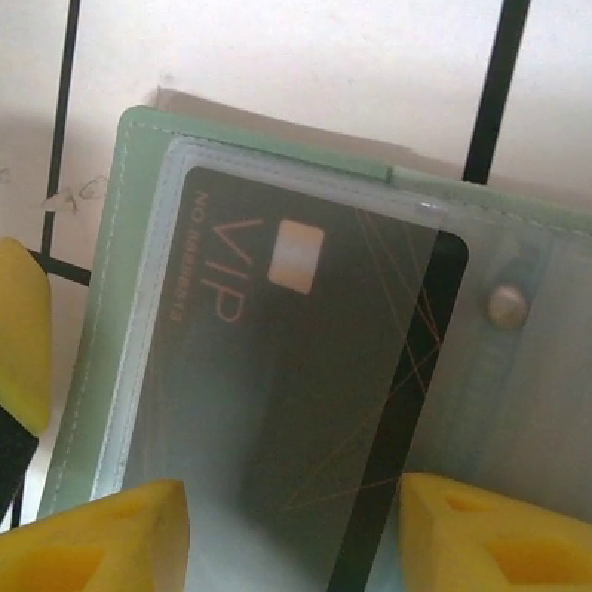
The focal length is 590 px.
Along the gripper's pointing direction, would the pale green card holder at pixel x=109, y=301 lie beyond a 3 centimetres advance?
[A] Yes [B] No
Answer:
A
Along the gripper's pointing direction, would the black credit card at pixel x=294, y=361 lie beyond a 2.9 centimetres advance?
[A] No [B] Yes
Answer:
A
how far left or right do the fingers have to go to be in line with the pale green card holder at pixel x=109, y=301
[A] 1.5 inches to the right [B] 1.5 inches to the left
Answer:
B
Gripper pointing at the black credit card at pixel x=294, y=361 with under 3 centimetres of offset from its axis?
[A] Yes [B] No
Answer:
A
